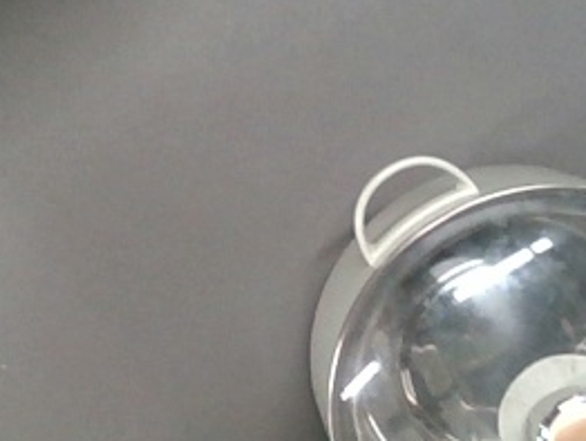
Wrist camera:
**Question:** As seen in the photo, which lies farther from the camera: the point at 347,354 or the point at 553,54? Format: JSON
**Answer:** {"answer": "point at 553,54"}

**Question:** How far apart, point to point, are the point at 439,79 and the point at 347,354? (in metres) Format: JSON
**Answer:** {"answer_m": 0.211}

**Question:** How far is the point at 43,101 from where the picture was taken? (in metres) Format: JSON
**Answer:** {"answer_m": 0.583}

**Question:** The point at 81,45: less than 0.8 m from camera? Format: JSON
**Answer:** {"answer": true}

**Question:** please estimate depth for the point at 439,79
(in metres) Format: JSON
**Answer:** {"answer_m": 0.596}

